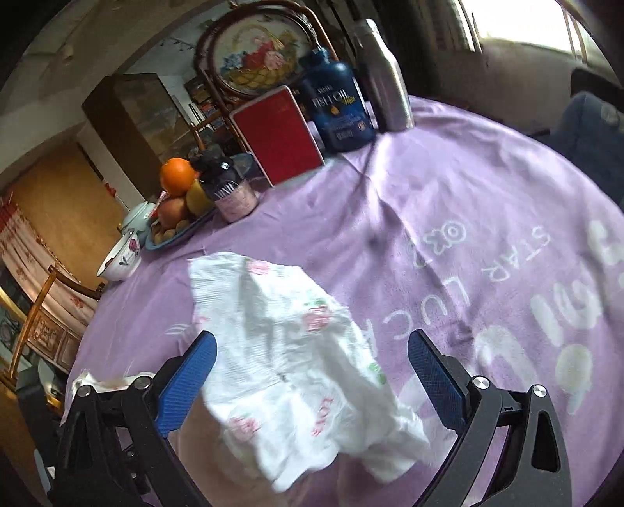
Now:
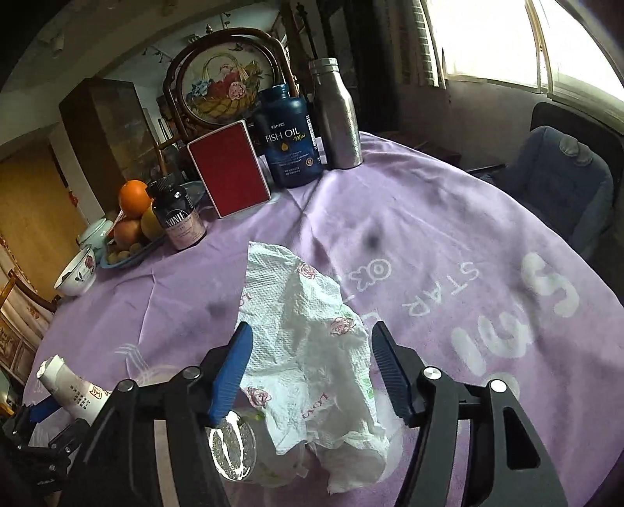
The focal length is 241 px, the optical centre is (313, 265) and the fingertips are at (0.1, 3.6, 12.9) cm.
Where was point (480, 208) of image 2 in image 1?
[541, 171]
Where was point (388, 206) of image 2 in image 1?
[452, 168]
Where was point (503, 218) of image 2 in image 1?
[564, 183]
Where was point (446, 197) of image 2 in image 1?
[507, 160]
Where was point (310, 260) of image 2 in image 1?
[380, 223]
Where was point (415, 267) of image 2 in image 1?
[489, 230]
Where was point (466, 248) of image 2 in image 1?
[534, 212]
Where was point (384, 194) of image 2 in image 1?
[445, 156]
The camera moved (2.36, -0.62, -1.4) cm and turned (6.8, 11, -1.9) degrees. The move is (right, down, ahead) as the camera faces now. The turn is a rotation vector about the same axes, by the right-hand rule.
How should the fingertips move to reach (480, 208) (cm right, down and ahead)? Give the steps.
Match in image 1: (541, 171)
Lens distortion: too large to triangulate
Depth ≈ 22.6 cm
Right of the camera ≈ 19.5 cm
Down from the camera ≈ -6.7 cm
From the fingertips = (right, down, depth) − fingertips = (19.5, -6.7, 22.6) − (0.1, 3.6, 12.9) = (19.4, -10.3, 9.7) cm
Would closing now pinch that exact spot? no
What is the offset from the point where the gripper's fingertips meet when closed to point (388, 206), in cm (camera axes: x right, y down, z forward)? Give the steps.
Match in image 1: (452, 168)
Lens distortion: too large to triangulate
Depth ≈ 28.4 cm
Right of the camera ≈ 9.4 cm
Down from the camera ≈ -7.5 cm
From the fingertips = (right, down, depth) − fingertips = (9.4, -7.5, 28.4) − (0.1, 3.6, 12.9) = (9.3, -11.1, 15.5) cm
Would closing now pinch that exact spot? no
